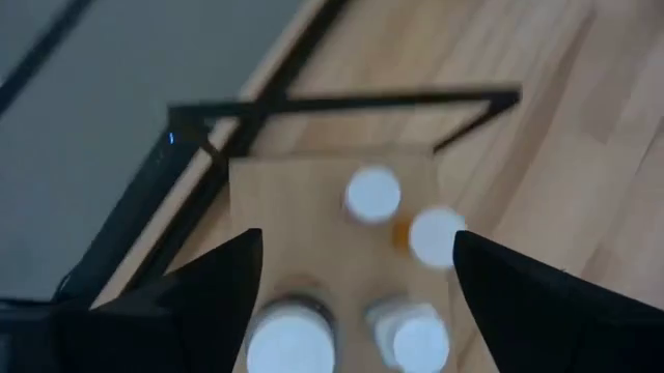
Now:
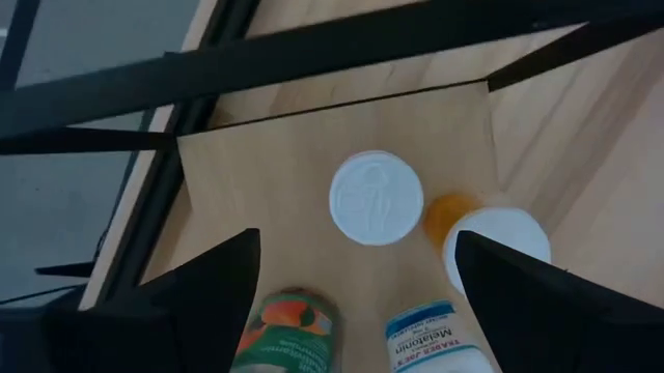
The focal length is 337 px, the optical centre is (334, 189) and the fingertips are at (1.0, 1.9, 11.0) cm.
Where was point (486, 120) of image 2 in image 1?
[432, 172]
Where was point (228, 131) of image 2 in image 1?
[266, 162]
